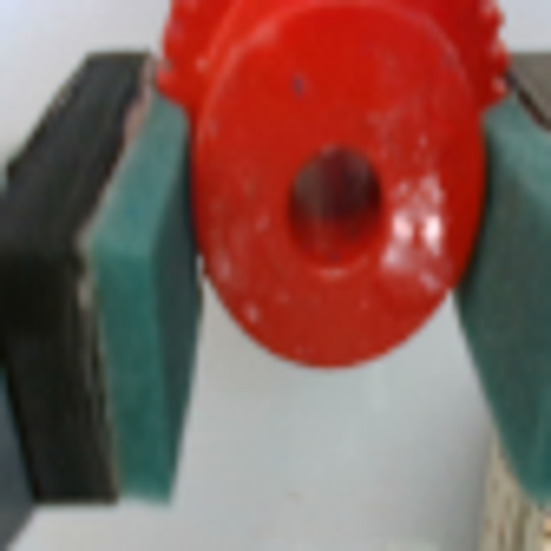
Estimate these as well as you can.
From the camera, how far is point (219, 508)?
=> Roughly 351 millimetres
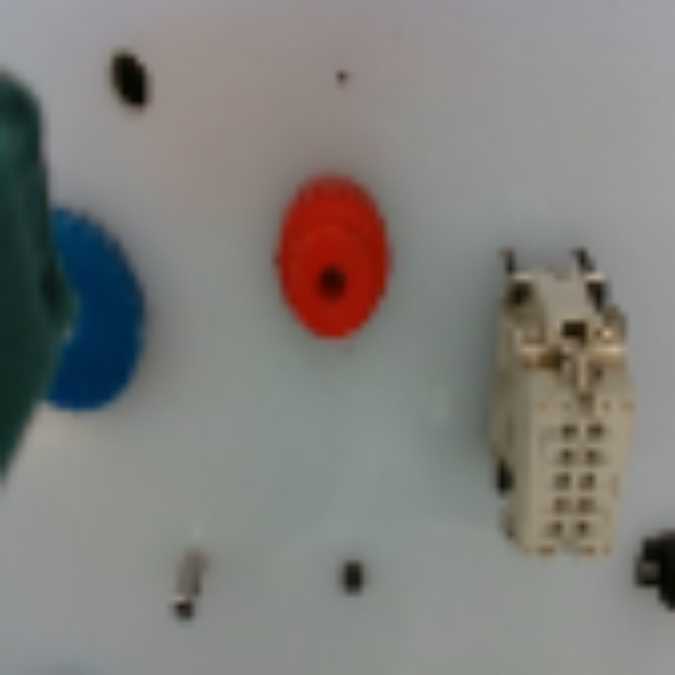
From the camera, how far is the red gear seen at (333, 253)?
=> Roughly 276 millimetres
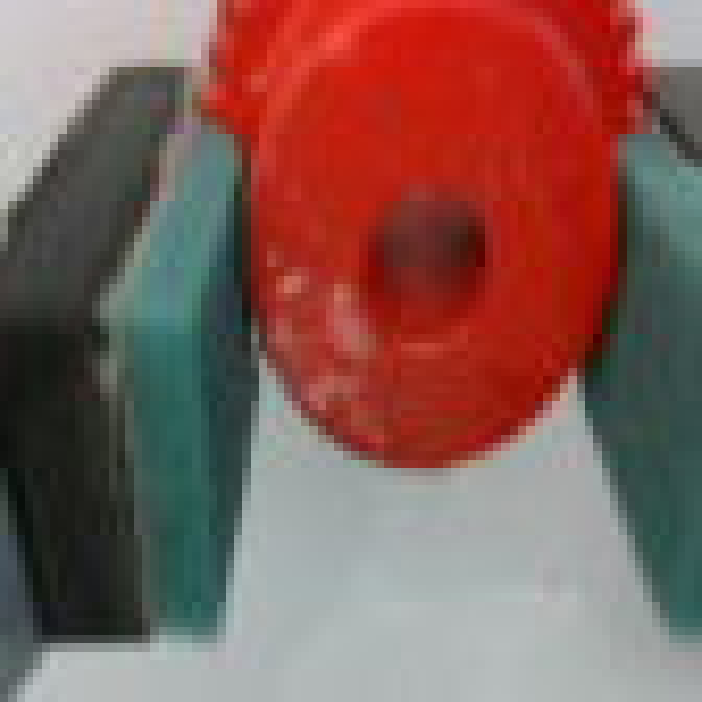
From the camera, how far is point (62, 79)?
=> Roughly 234 millimetres
